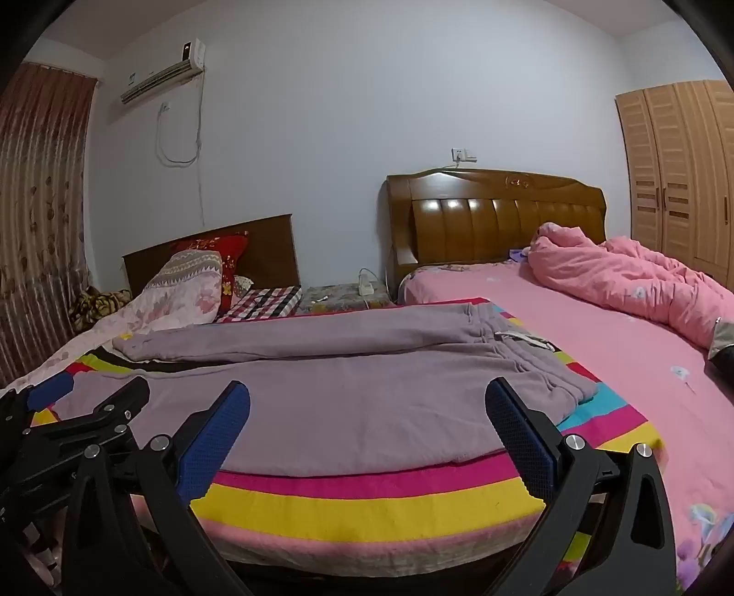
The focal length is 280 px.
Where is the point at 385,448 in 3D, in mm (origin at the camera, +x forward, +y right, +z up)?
(239, 14, -135)

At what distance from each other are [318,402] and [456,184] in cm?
163.2

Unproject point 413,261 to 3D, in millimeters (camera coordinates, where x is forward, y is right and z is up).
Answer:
(1625, 256, 245)

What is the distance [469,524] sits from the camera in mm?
150

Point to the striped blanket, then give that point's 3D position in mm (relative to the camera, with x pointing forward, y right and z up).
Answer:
(367, 504), at (181, -2, -159)

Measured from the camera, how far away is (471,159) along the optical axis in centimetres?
160.6

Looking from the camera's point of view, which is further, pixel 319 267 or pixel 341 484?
pixel 319 267

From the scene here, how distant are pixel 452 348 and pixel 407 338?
0.231 feet

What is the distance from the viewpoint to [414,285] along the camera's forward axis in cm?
132.3

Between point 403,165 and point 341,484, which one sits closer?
point 341,484

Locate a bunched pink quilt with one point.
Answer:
(642, 284)

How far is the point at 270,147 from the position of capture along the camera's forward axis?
152.1 centimetres

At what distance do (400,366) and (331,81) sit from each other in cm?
186.9

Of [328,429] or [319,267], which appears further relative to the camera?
[319,267]

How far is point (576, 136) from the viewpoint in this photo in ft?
5.034

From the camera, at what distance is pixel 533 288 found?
3.328ft

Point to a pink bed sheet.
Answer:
(619, 358)

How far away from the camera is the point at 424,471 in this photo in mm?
210

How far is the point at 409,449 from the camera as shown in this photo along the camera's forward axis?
0.768ft

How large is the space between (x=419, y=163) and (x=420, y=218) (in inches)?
15.74

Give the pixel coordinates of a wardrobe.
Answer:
(678, 174)
